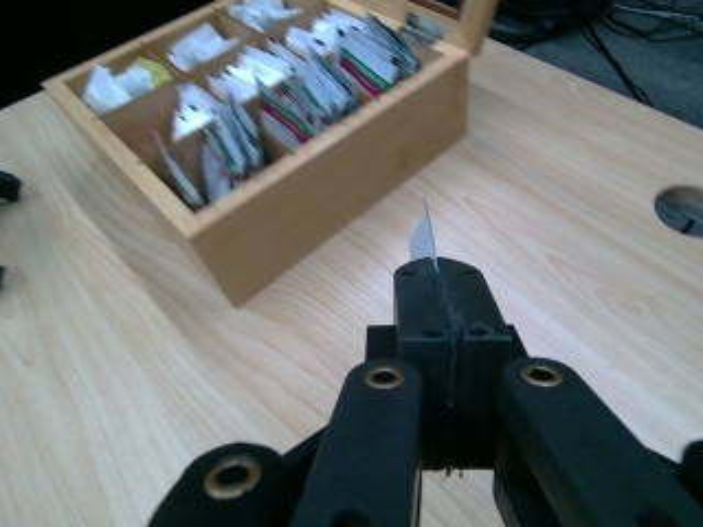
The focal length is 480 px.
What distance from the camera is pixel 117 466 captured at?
0.274 metres

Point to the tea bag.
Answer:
[425, 236]

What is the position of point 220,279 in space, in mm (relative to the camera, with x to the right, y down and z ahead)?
(-78, 10, 298)

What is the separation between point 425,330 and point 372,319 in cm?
21.7

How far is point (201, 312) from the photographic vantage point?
32.7 centimetres

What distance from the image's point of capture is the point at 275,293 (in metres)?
0.327

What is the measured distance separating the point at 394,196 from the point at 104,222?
23.0 cm

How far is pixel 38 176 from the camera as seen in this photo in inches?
17.45

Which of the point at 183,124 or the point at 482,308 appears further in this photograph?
the point at 183,124

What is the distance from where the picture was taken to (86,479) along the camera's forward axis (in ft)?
0.894

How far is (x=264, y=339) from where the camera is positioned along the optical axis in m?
0.307

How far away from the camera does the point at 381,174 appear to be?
344 millimetres

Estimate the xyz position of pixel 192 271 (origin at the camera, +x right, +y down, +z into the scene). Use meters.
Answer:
(-0.112, 0.005, 0.350)

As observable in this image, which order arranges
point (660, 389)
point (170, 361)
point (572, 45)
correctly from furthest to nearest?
1. point (572, 45)
2. point (170, 361)
3. point (660, 389)

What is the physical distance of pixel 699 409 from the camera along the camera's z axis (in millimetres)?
237

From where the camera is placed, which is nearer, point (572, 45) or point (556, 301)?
point (556, 301)
